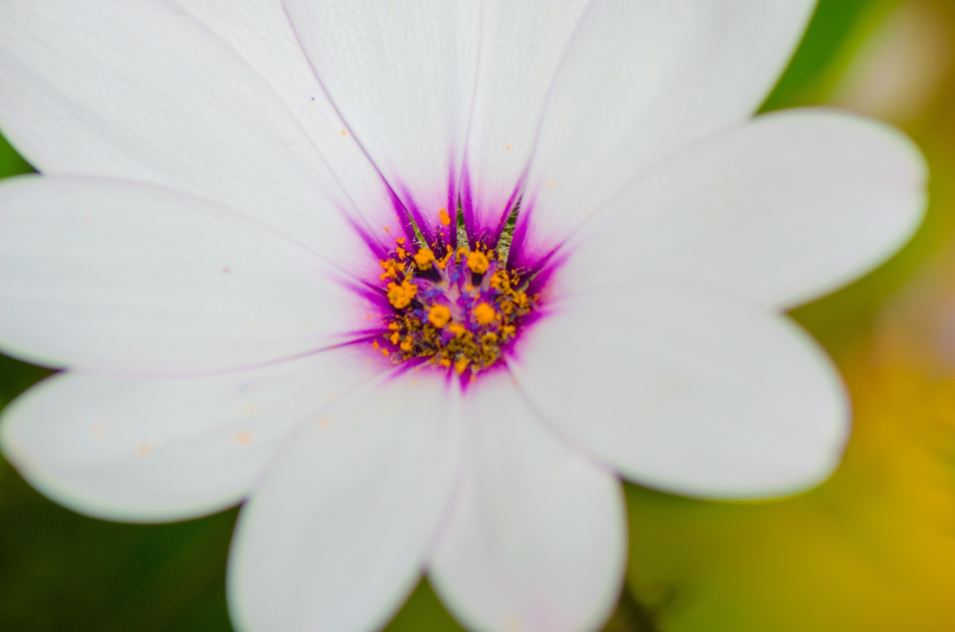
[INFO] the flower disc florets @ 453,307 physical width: 1.2 cm
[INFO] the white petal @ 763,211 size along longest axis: 2.5 cm
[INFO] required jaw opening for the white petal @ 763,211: 1.2 cm
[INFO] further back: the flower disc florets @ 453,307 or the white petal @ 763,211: The flower disc florets
